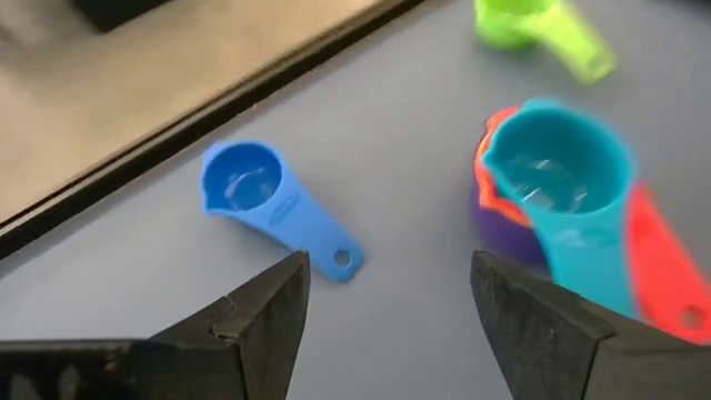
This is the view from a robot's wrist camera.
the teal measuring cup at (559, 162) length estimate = 0.106 m.
